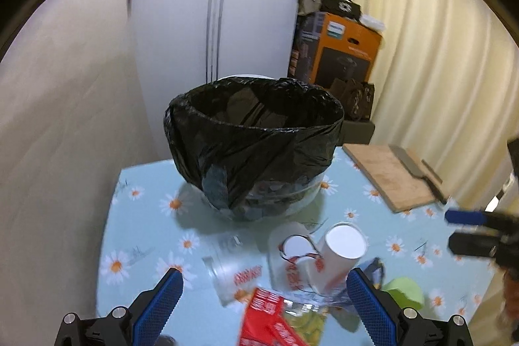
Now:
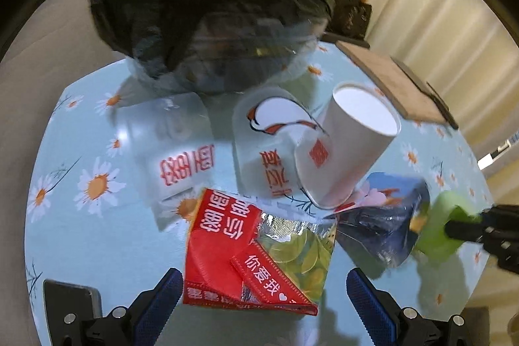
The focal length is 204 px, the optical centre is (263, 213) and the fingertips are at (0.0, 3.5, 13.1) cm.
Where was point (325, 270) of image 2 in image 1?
[321, 331]
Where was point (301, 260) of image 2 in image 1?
[307, 326]
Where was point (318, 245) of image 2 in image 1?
[317, 318]
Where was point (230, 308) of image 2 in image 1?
out of view
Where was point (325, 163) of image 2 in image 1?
[322, 271]
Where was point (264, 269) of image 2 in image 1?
[285, 330]
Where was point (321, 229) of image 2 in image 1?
[319, 308]
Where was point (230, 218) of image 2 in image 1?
[268, 303]
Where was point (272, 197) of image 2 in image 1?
[291, 290]
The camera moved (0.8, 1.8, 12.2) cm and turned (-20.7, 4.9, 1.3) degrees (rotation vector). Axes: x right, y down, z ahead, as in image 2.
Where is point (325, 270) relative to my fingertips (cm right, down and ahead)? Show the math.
In image 1: (321, 331)
Lens distortion: too large to triangulate
Estimated depth ≈ 14.0 cm
Right of the camera ≈ 4.5 cm
Down from the camera ≈ 4.2 cm
From the fingertips = (right, down, depth) - fingertips = (4.5, 4.2, 14.0) - (0.0, 3.5, 13.1) = (4.5, 0.7, 0.9) cm
Would closing now pinch that exact spot? maybe
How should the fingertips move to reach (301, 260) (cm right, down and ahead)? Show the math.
In image 1: (307, 326)
Lens distortion: too large to triangulate
Estimated depth ≈ 14.3 cm
Right of the camera ≈ 2.7 cm
Down from the camera ≈ 3.5 cm
From the fingertips = (right, down, depth) - fingertips = (2.7, 3.5, 14.3) - (0.0, 3.5, 13.1) = (2.7, 0.0, 1.2) cm
Would closing now pinch that exact spot? maybe
